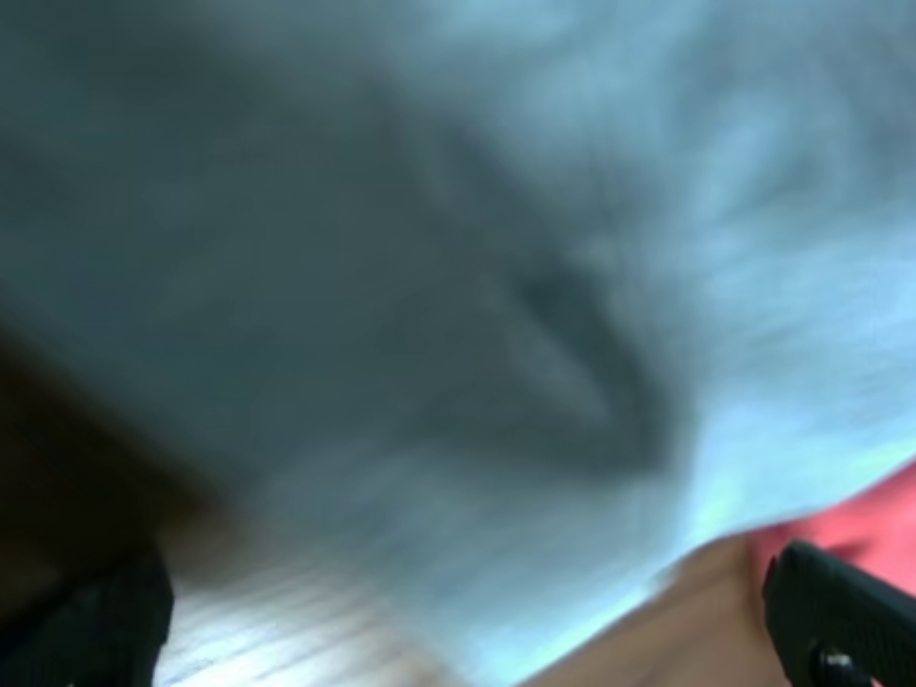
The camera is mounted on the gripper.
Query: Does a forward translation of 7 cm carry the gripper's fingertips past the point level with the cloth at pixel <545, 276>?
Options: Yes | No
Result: Yes
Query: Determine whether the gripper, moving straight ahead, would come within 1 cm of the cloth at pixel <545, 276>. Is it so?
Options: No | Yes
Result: No
